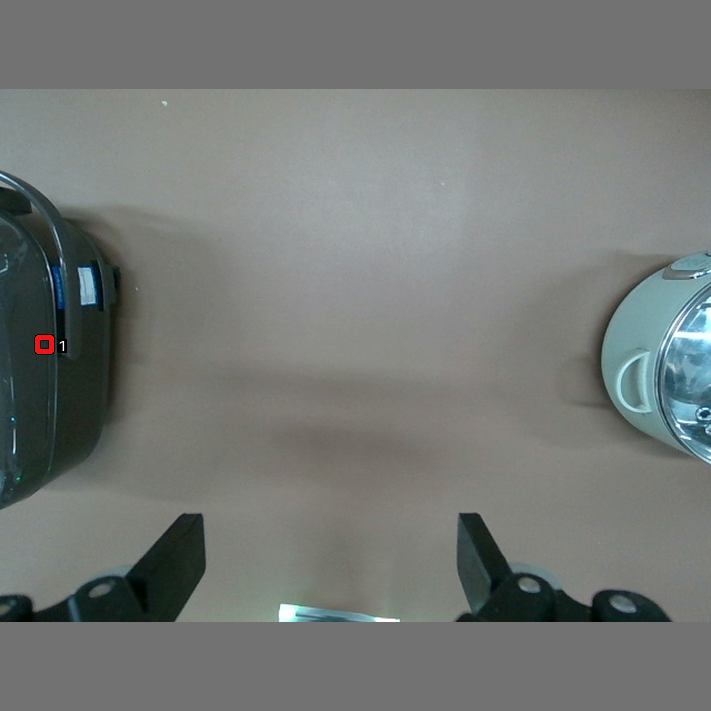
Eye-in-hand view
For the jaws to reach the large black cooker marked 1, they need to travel 0.33 m left, 0.05 m up and 0.30 m forward.
